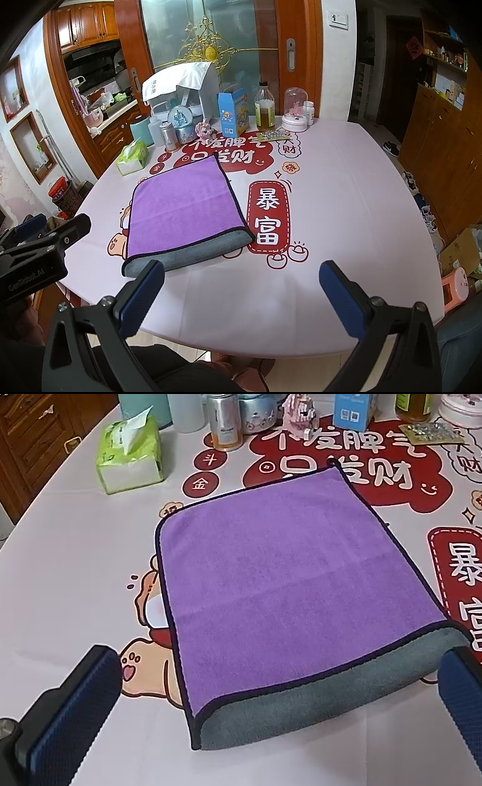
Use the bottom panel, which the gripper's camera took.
Input: I'd like to know the distance between the purple towel at pixel <291, 575> and point <57, 494>. Answer in centimetres. Round it.
Output: 44 cm
Input: Would you say the green tissue pack at pixel <128, 455> or the purple towel at pixel <291, 575> is farther from the camera?
Output: the green tissue pack
Input: distance from camera to point <139, 683>? Answer in centimetres. Round it.
Output: 38 cm
